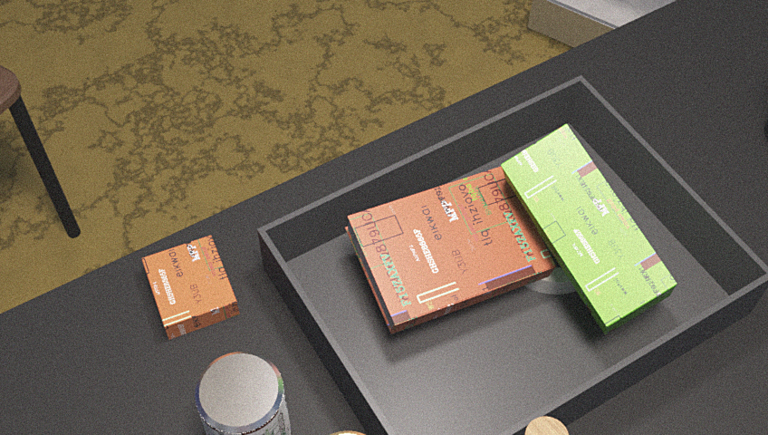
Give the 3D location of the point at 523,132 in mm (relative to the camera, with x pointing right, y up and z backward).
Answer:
(156, 95, -1069)

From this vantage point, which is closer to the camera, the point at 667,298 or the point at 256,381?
the point at 256,381

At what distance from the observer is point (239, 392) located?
2.618ft

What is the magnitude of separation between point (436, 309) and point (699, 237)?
0.293 m

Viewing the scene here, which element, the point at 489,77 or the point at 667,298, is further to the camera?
the point at 489,77

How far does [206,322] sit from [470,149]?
33.3cm

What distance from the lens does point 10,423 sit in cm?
89.5

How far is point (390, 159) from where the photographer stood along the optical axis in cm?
108.0

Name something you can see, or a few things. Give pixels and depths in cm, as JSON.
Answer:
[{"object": "box", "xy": [190, 286], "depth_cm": 95.1}, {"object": "book", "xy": [447, 248], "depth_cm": 93.2}]

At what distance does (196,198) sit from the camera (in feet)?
6.824

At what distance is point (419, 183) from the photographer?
3.368 ft

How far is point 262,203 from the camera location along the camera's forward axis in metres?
1.043

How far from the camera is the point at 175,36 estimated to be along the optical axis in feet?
7.736

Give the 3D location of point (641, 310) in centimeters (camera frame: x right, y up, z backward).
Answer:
(24.6, -8.9, -91.4)

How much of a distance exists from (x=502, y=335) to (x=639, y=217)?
8.45 inches

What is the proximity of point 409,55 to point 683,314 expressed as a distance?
4.821ft

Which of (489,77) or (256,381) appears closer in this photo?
(256,381)

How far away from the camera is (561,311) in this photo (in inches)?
38.13
